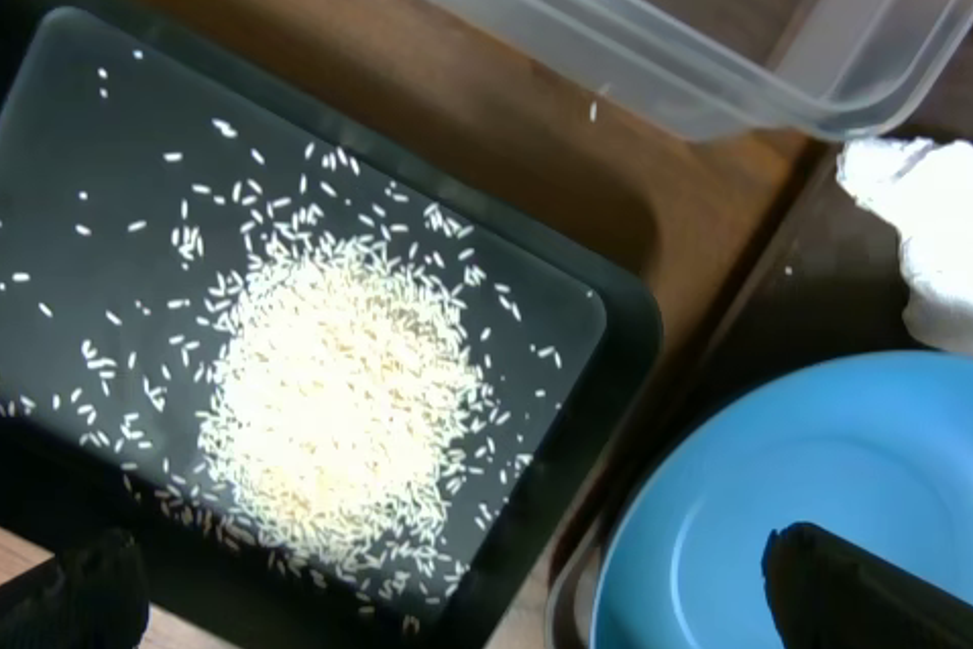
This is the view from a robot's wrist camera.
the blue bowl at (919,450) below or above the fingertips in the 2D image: above
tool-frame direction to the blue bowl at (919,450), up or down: down
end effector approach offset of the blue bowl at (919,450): 14.0 centimetres
